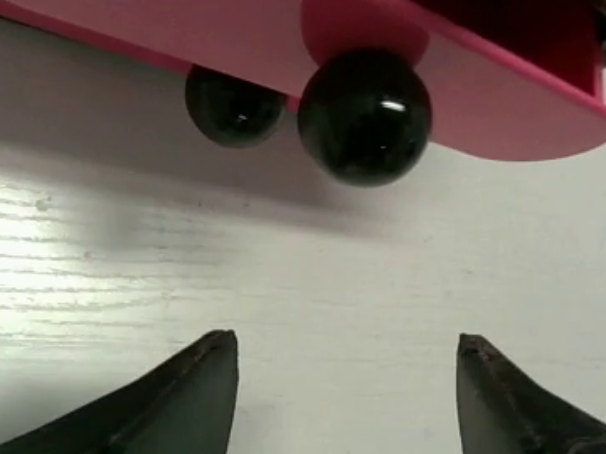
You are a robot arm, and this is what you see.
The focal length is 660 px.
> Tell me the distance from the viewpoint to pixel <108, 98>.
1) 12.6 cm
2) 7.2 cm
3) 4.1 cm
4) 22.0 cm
4)
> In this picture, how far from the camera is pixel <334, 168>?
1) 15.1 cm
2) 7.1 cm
1)
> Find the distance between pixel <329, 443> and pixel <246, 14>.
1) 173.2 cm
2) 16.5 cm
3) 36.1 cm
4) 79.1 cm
2)
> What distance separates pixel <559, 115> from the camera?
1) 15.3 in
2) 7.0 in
2)
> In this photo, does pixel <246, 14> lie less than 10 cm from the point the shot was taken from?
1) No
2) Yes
1)
